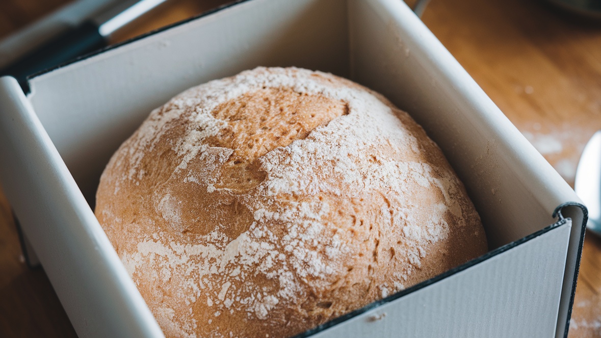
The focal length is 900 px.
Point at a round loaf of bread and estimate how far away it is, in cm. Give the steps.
Location: (280, 209)
Edge pixels: (105, 231), (461, 185)
Span in pixels = √((461 − 105)² + (231 − 185)²) = 359 px
Physical span ≈ 16.9 cm
Distance from the camera = focal length × physical span / span in pixels = 900 × 16.9 / 359 = 42.4 cm
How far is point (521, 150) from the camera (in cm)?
41.8
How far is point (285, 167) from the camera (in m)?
0.42
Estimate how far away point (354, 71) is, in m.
0.55
